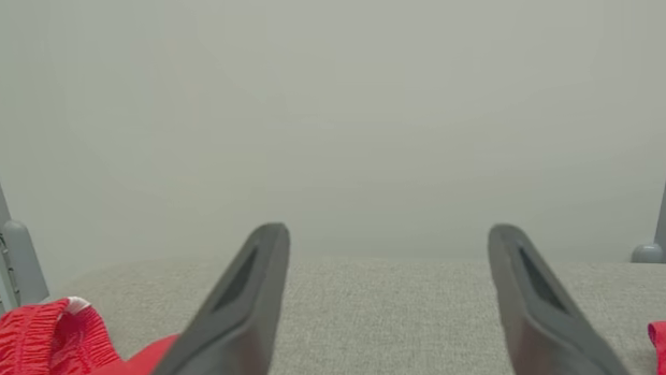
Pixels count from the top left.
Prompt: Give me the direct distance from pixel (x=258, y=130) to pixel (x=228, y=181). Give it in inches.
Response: about 3.6 inches

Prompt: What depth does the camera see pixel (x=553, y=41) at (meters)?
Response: about 0.607 meters

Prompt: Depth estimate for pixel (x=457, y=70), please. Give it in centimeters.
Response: about 64.6 centimeters

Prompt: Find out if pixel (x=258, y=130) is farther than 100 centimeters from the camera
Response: nope

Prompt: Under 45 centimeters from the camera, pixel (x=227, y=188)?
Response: nope

